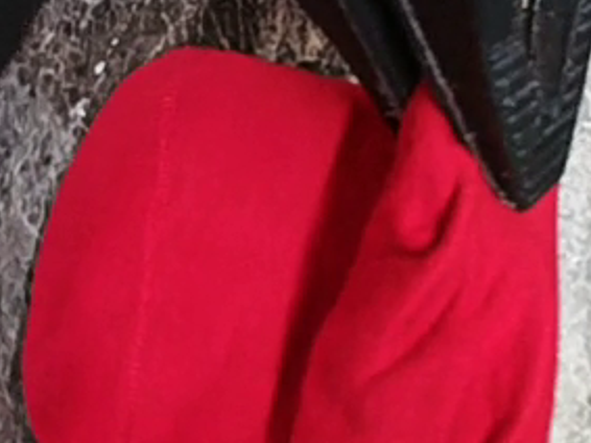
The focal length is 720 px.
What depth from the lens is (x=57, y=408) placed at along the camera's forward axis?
11.3 cm

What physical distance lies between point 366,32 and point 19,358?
3.26 inches

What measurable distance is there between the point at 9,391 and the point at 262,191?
0.059 metres

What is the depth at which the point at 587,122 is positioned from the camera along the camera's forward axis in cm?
13.6

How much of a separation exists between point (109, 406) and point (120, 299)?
18 mm

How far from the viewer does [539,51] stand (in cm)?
10.4

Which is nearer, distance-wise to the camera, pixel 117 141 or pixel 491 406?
pixel 491 406

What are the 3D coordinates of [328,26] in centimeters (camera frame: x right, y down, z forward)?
(0.5, -2.8, 10.2)

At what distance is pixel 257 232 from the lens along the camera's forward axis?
0.399 feet

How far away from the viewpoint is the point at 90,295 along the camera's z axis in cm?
11.7

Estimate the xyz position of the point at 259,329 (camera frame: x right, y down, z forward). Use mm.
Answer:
(-6, 18, 119)

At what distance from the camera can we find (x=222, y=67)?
12.7 cm

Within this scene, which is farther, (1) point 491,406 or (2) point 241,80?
(2) point 241,80

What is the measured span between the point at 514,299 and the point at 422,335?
15mm

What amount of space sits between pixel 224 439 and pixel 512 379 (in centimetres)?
4.8

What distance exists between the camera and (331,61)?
13.5 cm

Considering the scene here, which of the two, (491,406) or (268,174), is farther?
(268,174)

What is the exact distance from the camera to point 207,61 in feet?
0.417

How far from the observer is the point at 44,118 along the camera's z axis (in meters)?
0.131

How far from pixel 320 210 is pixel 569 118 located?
4.4 cm

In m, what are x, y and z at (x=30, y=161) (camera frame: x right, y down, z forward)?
(-0.050, -0.010, 0.129)
